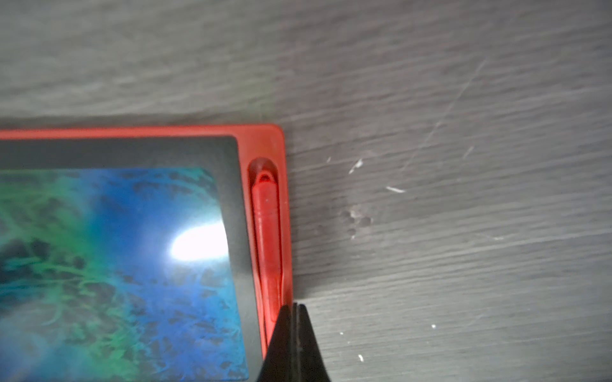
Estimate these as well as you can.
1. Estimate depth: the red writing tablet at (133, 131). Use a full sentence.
The distance from the camera to the red writing tablet at (133, 131) is 0.07 m.
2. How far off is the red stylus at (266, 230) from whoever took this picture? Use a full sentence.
The camera sees the red stylus at (266, 230) at a depth of 0.08 m.
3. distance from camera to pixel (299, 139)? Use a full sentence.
The distance between the lens and pixel (299, 139) is 0.07 m.
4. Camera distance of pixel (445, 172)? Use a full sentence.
The distance from the camera to pixel (445, 172) is 0.08 m.
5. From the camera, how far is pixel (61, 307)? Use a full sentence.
From the lens, pixel (61, 307) is about 0.10 m away.
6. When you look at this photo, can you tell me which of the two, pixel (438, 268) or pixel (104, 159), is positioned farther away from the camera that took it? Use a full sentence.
Comparing pixel (438, 268) with pixel (104, 159), the object at greater depth is pixel (438, 268).
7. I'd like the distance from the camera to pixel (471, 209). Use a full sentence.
The camera depth at pixel (471, 209) is 0.08 m.
